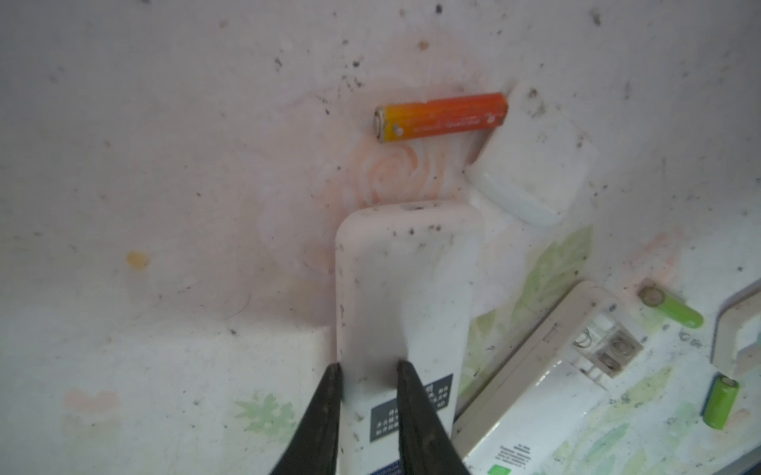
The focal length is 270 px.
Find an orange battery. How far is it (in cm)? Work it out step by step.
Location: (471, 113)
Edge pixels: (373, 125), (507, 109)
Size in pixels = sqrt((507 - 373)^2 + (125 - 109)^2) = 135 px
True size: about 4.3 cm
Depth = focal length * true size / size in pixels = 270 * 4.3 / 135 = 8.6 cm
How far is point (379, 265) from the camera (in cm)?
8.1
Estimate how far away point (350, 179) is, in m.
0.092
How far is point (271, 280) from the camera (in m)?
0.098
